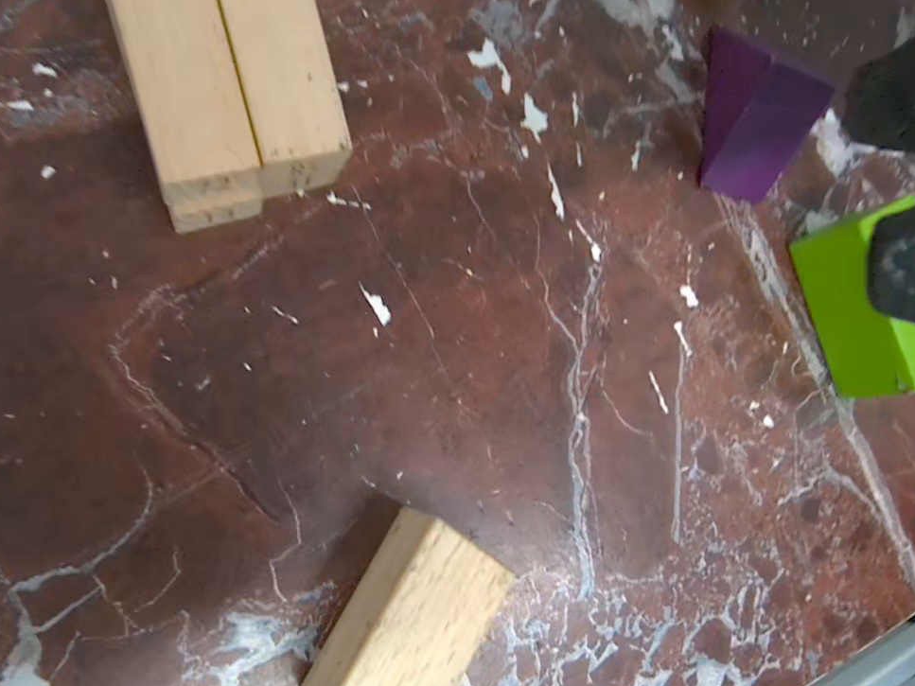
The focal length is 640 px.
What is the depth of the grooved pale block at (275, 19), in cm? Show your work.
True size ≈ 2.4 cm
Edges: (228, 31), (317, 9)
Apparent size = sqrt((317 - 228)^2 + (31 - 9)^2) = 92 px
Distance from the camera = focal length * true size / apparent size = 640 * 2.4 / 92 = 16.7 cm
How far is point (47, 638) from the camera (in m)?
0.171
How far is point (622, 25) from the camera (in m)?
0.226
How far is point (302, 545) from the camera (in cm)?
19.1
